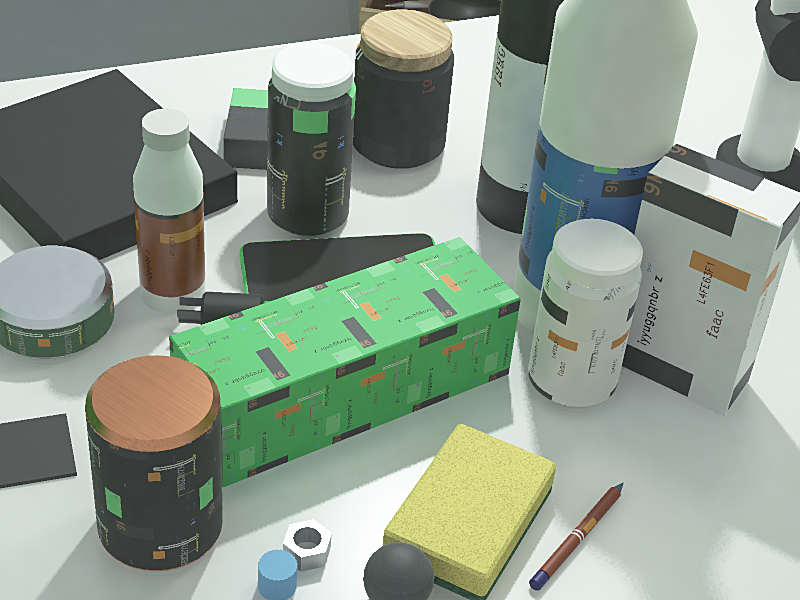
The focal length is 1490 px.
(1) Is the nut @ <312, 536> more than 70 centimeters from where the picture was taken? (Y/N)
Solution: Y
(2) Tell me if the pen @ <575, 538> is beyond 40 centimeters from the camera. (Y/N)
Solution: Y
(3) Distance between the nut @ <312, 536> and the pen @ <575, 538> please
Solution: 15.8 centimeters
(4) What is the distance between the camera and point <403, 20>?
Solution: 114.9 centimeters
(5) Is it point <90, 419> or the jar @ <585, 312> that's farther from the camera?
Solution: the jar @ <585, 312>
(6) Estimate the distance that separates point <382, 479> and the jar @ <585, 312>.
Solution: 16.5 centimeters
(7) What's the z-distance of the cap @ <277, 575> from the camera?
Solution: 84.5 centimeters
(8) How far does point <676, 254> sit from the cap @ <277, 575>?
Solution: 32.3 centimeters
